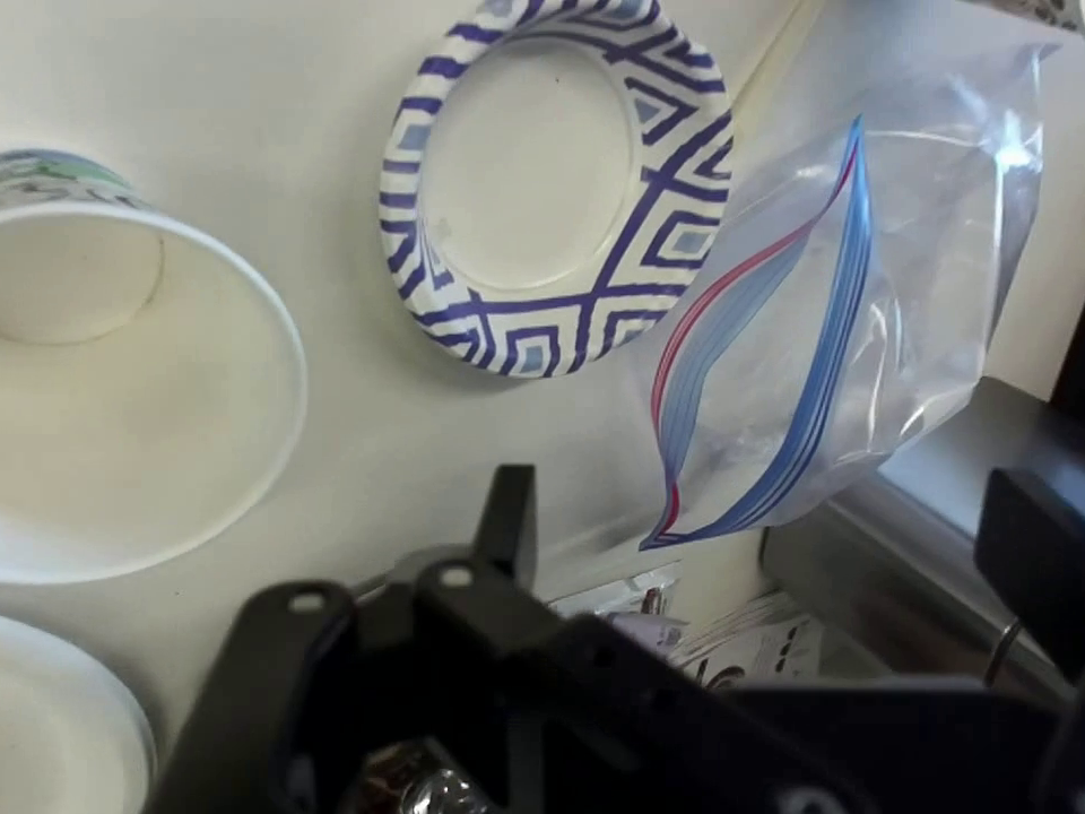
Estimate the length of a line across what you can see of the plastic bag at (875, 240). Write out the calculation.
True size ≈ 27.2 cm
Endpoints: (704, 537), (984, 54)
Size in the image = √((984 - 704)² + (537 - 54)²) = 558 px
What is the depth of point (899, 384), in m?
0.38
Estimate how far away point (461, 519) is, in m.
0.40
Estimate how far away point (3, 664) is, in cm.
29.5
